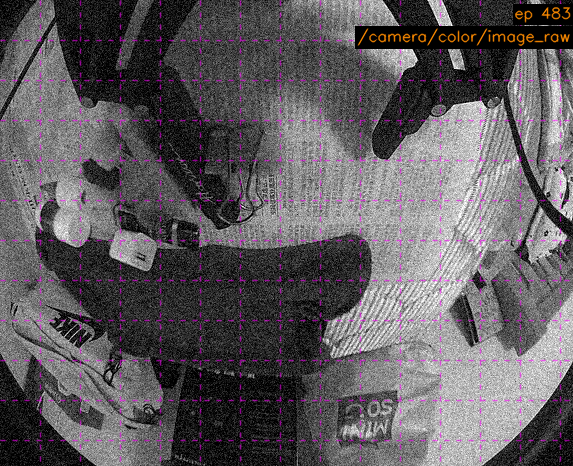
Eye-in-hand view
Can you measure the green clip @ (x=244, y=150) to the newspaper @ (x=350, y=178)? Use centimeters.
The distance is about 6.6 centimeters.
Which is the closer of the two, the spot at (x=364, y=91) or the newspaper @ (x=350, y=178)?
Pretty sure it's the spot at (x=364, y=91).
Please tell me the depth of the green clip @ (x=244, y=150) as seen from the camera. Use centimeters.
Looks like 11.0 centimeters.
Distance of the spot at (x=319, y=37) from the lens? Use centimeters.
Somewhere near 8.4 centimeters.
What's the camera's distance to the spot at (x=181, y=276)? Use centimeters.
Roughly 14.2 centimeters.
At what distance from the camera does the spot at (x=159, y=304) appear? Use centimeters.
Somewhere near 21.0 centimeters.
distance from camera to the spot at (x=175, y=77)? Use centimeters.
Roughly 6.4 centimeters from the viewpoint.
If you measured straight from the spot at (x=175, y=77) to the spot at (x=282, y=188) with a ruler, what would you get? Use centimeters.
Estimated: 9.1 centimeters.
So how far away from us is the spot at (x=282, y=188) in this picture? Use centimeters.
About 13.7 centimeters from the camera.
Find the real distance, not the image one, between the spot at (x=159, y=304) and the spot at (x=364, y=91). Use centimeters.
Estimated: 28.0 centimeters.
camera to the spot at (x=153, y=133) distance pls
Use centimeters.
It's about 10.4 centimeters away.
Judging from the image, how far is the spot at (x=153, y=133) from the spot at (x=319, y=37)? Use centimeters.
They're about 10.7 centimeters apart.
